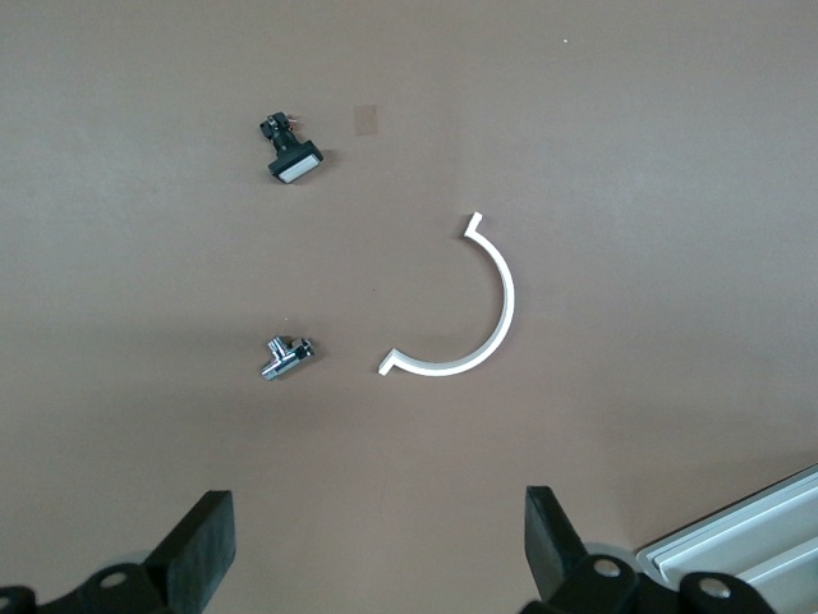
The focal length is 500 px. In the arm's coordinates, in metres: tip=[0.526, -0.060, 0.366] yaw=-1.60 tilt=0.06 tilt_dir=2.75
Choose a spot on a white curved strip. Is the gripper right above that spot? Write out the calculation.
White curved strip: at (509, 302)
Spot straight below the gripper: (410, 321)
Error right in the image ≈ 0.102 m
Error up in the image ≈ 0.020 m
Image right, in the arm's axes = (cos(yaw), sin(yaw)) = (cos(-1.60), sin(-1.60)) = (-0.029, -1.000)
Image up, in the arm's axes = (-sin(yaw), cos(yaw)) = (1.000, -0.029)
Move = error right × image right + error up × image up = 0.102 × (-0.029, -1.000) + 0.020 × (1.000, -0.029) = (0.017, -0.103) m
Target = tip + move = (0.526, -0.060) + (0.017, -0.103) = (0.543, -0.163) m
Length of the move = √(0.017² + (-0.103)²) = 0.104 m
Lined up (within 0.02 m)? 0.104 ≥ 0.02, so no
